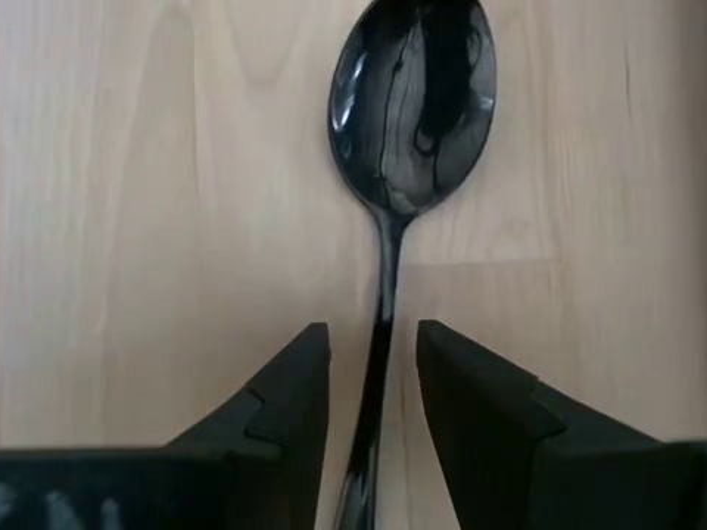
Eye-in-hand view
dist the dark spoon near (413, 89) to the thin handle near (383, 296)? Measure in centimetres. 4.9 cm.
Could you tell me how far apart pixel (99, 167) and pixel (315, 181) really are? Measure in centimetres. 5.2 cm.
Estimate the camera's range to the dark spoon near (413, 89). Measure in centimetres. 11.2 cm.
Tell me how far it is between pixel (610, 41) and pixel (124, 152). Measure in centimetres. 13.0 cm.
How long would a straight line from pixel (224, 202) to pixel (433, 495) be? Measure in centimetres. 8.8 cm.
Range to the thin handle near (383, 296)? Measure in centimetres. 11.7 cm.
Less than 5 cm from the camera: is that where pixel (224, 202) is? No.
